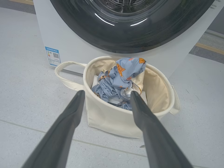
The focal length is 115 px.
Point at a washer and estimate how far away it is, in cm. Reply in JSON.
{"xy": [72, 44], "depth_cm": 50.4}
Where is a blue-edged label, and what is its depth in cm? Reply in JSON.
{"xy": [52, 56], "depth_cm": 58.4}
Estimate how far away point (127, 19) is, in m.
0.378
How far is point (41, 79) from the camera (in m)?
0.605
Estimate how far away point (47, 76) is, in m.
0.628
